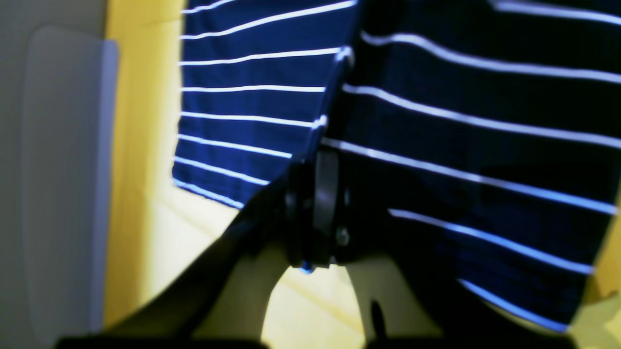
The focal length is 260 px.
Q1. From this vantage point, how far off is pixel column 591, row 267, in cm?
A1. 11.0 cm

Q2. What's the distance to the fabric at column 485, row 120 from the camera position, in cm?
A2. 12.8 cm

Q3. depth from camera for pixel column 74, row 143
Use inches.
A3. 16.9 in

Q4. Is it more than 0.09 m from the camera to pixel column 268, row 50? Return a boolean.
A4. true

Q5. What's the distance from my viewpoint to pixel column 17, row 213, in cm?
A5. 40.7 cm

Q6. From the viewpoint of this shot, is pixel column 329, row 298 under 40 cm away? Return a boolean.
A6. true

